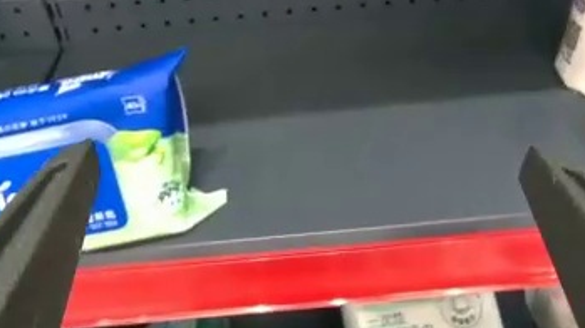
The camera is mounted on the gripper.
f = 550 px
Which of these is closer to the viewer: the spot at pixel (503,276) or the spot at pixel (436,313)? Pretty sure it's the spot at pixel (503,276).
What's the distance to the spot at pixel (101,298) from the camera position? It's 33 centimetres away.
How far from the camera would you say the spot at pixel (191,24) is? Its depth is about 56 centimetres.
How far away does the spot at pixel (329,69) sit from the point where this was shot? 49 centimetres.
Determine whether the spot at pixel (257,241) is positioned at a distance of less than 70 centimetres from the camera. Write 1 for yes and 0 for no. 1
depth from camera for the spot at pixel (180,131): I'd say 34 centimetres.
